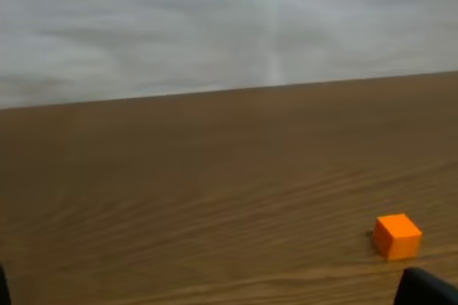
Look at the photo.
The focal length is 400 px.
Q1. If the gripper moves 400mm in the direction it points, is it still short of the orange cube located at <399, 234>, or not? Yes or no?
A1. No.

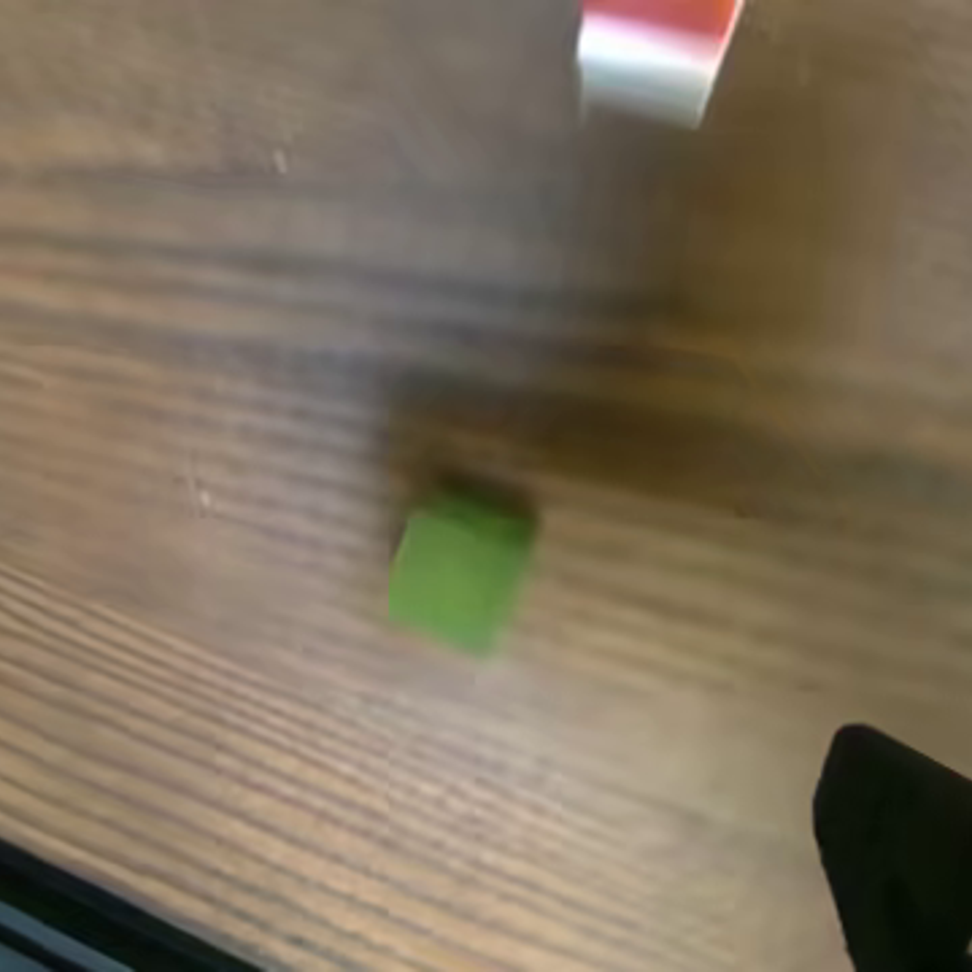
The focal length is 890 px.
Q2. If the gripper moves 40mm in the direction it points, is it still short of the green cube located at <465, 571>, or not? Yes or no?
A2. Yes.

